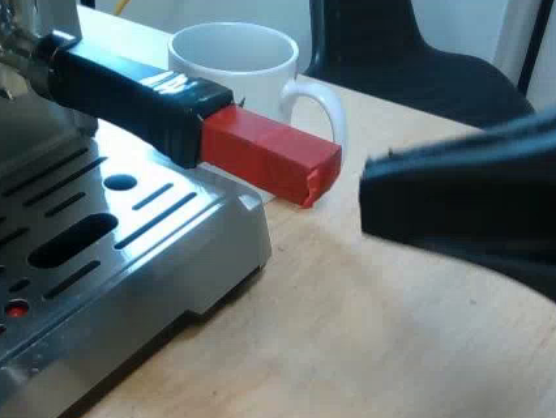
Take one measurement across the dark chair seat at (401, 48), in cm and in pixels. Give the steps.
Physical size ~ 26.8 cm
Endpoints: (311, 21), (511, 81)
Size in the image = sqrt((511 - 311)**2 + (81 - 21)**2) = 209 px
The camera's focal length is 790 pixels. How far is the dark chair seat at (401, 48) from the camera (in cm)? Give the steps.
Depth = focal length * physical size / size in the image = 790 * 26.8 / 209 = 101.3 cm
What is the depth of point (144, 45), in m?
0.723
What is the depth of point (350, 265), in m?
0.482
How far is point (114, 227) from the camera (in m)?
0.412
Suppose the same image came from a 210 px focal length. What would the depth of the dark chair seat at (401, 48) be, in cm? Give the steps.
Depth = focal length * physical size / size in the image = 210 * 26.8 / 209 = 26.9 cm
